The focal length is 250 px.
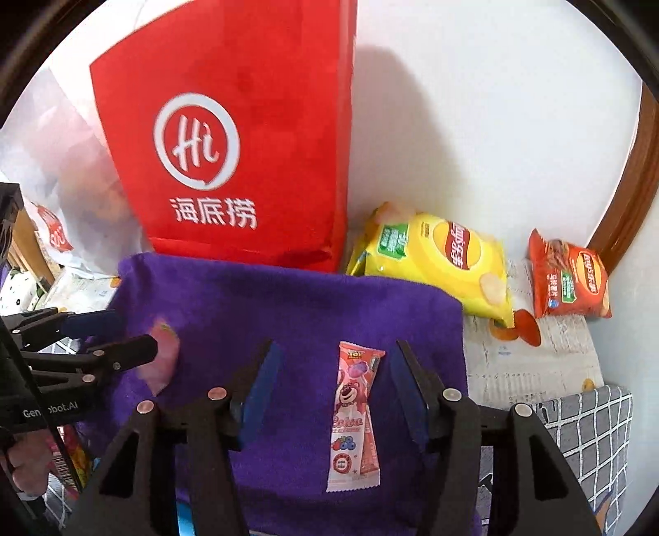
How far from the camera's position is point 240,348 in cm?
20.6

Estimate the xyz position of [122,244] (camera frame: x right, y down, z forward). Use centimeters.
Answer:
(-26.4, -4.4, 23.4)

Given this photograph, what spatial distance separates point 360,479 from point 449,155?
0.31 meters

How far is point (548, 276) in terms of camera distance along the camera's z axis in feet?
0.79

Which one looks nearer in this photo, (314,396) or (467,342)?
(314,396)

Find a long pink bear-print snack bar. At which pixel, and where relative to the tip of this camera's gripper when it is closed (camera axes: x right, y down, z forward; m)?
[354, 417], offset (0.012, 0.052, 0.019)

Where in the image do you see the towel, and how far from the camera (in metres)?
(255, 313), 0.228 metres

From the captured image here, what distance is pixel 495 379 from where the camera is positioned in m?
0.19

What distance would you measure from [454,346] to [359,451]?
10.7 cm

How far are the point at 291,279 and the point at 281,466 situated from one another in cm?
15.5

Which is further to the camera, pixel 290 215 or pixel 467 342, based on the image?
pixel 467 342

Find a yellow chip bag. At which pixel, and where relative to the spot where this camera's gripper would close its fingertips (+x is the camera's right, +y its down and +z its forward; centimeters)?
[445,264], offset (10.9, -5.2, 10.5)

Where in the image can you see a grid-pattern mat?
(589, 445)

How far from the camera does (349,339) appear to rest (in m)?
0.22

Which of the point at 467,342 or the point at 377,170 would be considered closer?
the point at 467,342

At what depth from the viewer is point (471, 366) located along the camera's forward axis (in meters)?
0.20

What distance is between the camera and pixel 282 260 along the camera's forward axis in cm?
22.4

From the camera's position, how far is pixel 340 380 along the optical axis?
0.597ft

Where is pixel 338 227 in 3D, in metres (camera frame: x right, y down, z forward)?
(0.004, -0.044, 0.213)

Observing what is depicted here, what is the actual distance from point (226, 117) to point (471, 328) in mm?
285

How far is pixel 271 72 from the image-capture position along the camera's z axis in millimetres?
108

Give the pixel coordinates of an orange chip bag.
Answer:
[571, 276]
